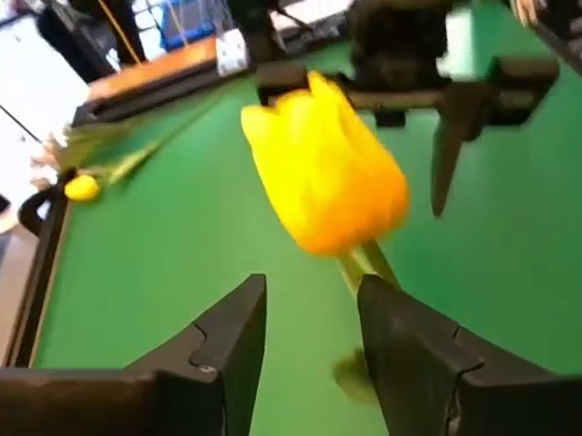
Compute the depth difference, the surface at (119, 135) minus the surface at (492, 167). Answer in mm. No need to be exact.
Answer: approximately 223 mm
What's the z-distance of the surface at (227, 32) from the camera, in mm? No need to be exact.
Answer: approximately 742 mm
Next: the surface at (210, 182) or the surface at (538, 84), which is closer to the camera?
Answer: the surface at (538, 84)
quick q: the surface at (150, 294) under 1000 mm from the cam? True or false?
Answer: true
